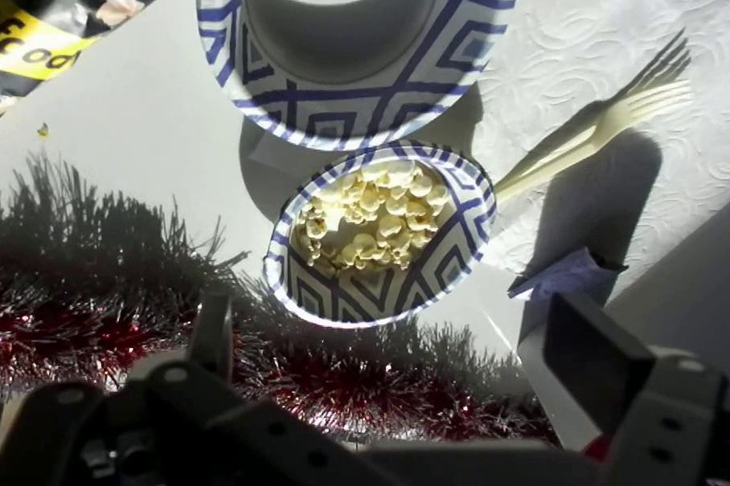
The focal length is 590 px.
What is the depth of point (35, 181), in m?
0.332
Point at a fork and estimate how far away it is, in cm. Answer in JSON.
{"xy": [664, 99], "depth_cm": 36.5}
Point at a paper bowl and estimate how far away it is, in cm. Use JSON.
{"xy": [346, 301], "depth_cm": 40.0}
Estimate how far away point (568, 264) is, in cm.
43.0
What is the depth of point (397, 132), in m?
0.306
